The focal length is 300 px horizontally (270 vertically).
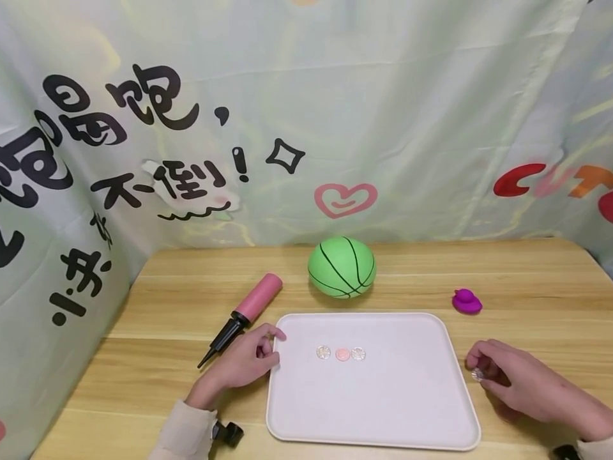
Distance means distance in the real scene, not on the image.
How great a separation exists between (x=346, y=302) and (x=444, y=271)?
219 millimetres

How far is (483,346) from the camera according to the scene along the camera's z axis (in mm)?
468

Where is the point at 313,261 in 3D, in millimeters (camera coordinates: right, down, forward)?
(13, 67, 577)

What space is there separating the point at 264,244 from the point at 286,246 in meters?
0.06

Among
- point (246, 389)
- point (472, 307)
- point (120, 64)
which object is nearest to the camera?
point (120, 64)

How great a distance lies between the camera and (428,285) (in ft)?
2.04

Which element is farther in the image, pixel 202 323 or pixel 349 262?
pixel 202 323

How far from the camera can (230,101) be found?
0.46 metres

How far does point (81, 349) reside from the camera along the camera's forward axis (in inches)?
20.63

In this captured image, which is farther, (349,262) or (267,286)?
(267,286)

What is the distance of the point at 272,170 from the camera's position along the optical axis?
1.834 feet

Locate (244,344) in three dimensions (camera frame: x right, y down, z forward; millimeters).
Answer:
(-100, 205, 477)

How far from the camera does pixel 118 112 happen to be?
1.561 ft

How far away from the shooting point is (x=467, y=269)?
63.9 cm

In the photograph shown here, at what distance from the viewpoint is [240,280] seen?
2.221 ft

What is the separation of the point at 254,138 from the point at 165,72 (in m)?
0.16

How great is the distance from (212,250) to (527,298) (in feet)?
2.26

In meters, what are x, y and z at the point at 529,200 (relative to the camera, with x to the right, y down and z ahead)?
(0.421, -0.062, 0.594)

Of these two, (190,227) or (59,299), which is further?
(190,227)

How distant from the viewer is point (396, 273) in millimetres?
652

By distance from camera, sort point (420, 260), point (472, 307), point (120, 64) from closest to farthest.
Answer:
point (120, 64) < point (472, 307) < point (420, 260)

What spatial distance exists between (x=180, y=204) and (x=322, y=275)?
13.79 inches

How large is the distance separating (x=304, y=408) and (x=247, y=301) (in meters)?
0.22
